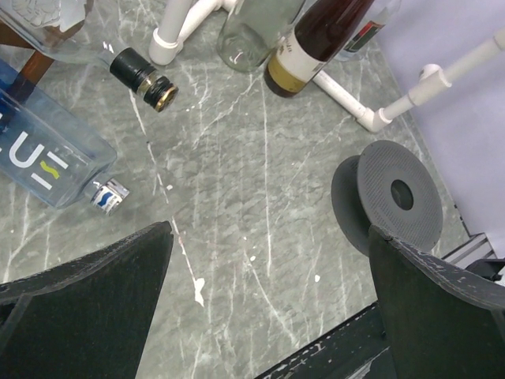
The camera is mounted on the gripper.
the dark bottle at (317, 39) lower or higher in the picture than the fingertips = higher
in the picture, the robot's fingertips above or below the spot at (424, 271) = above
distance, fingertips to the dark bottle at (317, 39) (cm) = 40.9
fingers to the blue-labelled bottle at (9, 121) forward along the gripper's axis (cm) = 13.6
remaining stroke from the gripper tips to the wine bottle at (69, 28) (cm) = 21.3
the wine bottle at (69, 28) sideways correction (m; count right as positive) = -0.183
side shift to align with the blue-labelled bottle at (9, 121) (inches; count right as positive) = -8.7
